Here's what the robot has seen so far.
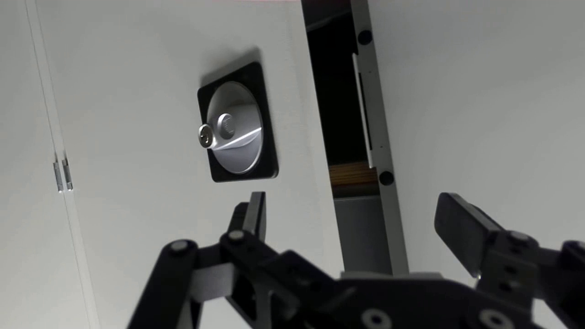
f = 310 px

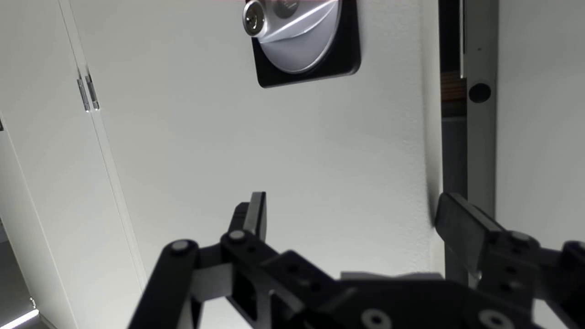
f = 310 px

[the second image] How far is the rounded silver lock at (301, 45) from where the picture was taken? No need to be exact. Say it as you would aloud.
Eighteen centimetres.
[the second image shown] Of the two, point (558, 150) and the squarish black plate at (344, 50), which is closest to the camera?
The squarish black plate at (344, 50).
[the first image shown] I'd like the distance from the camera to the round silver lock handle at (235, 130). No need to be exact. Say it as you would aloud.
Twenty-four centimetres.
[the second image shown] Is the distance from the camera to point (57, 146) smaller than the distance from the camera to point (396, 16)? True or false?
False.
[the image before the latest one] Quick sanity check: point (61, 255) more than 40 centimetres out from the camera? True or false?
True.
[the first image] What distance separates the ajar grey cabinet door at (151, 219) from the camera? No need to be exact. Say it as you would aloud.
Forty-nine centimetres.
